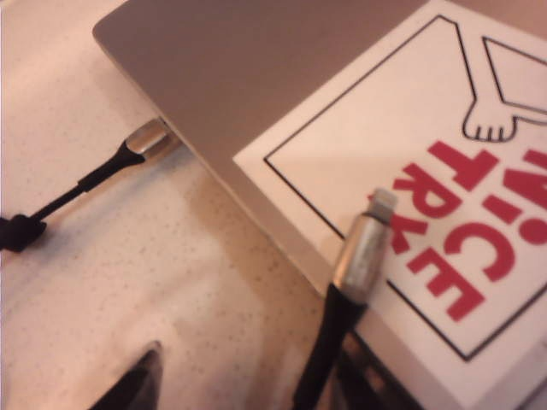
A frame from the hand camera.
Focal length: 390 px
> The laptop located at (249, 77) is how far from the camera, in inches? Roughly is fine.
6 in
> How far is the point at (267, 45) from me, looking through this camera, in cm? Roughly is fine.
15 cm
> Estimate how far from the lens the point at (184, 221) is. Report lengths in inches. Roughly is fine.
6 in
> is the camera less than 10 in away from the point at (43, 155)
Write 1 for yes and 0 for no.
1
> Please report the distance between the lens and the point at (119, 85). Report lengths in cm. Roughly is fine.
20 cm
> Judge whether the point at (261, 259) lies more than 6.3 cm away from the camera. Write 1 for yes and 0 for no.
1
